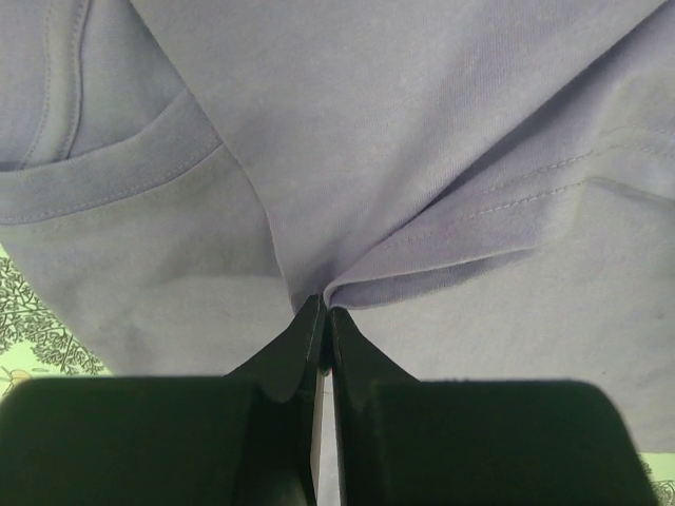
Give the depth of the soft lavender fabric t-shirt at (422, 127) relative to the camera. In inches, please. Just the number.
5.1

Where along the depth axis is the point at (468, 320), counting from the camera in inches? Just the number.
7.1

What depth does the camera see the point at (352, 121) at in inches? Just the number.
5.1

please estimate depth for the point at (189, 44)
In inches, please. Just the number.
4.5

